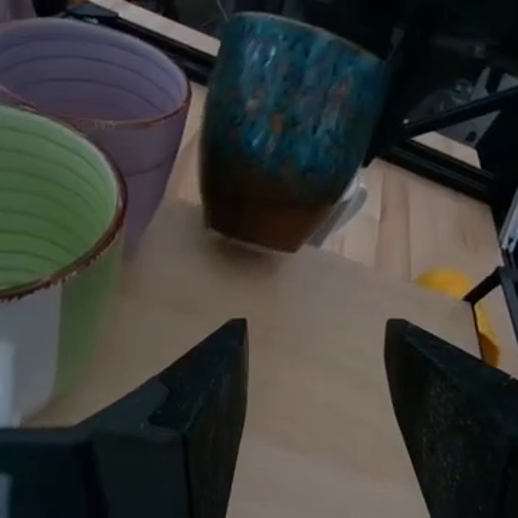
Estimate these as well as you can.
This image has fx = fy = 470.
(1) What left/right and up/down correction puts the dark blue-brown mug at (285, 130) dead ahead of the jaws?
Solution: You'd go 0.3 in to the left and 1.6 in up.
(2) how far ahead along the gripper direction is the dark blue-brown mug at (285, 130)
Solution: Looks like 5.4 in.
